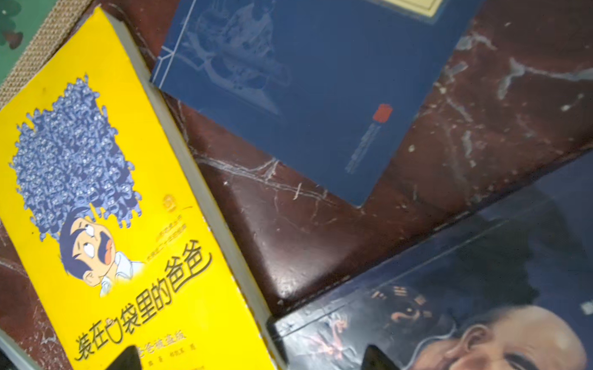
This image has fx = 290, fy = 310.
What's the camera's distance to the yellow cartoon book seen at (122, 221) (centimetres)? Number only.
15.6
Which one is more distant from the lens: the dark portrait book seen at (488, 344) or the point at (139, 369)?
dark portrait book seen at (488, 344)
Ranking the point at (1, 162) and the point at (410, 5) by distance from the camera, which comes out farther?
point at (1, 162)
